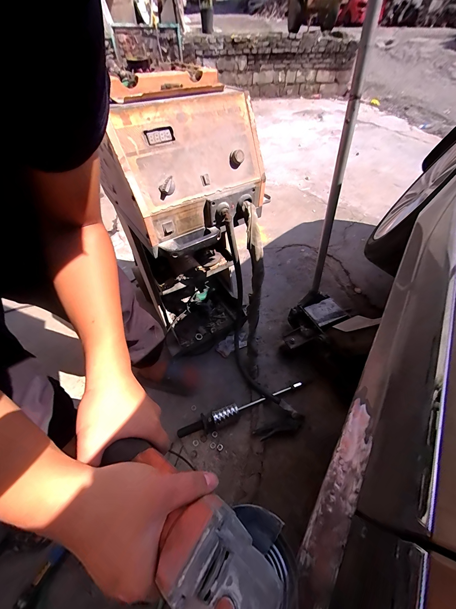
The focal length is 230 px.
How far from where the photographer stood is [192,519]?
18.8 cm

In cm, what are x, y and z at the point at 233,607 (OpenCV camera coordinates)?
(0.4, 22.4, 16.7)

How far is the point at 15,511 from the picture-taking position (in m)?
0.173

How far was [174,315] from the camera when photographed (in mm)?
1072

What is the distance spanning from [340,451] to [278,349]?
774 mm

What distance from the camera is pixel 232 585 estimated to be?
0.176 metres

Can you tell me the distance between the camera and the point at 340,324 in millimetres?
888

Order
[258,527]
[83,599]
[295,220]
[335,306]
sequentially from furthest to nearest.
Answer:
[295,220] > [335,306] > [83,599] > [258,527]

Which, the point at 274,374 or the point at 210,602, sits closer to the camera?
the point at 210,602

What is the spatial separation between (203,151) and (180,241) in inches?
8.82

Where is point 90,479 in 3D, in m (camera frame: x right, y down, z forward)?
(-0.116, 0.147, 0.190)

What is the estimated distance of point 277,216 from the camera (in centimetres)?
185.9

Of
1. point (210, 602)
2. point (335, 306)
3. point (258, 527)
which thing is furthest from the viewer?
point (335, 306)

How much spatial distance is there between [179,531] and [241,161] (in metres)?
0.701

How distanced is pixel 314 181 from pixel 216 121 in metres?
1.974

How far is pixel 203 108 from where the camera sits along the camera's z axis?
21.24 inches

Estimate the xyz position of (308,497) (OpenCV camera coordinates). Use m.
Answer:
(0.253, 0.607, 0.713)

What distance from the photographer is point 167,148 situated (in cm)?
51.5

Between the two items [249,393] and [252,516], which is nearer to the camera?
[252,516]

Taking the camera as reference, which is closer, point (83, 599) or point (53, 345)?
point (83, 599)

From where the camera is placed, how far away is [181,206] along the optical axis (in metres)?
0.562

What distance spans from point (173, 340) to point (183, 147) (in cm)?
74.0

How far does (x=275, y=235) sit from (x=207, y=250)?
0.909m
